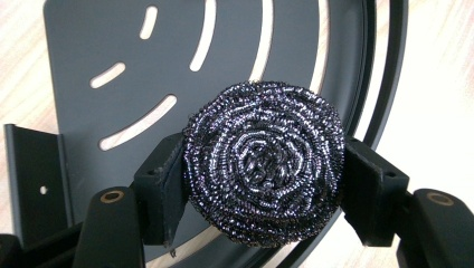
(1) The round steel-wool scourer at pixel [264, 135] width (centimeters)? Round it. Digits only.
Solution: 5
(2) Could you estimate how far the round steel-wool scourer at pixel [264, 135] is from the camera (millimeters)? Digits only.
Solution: 80
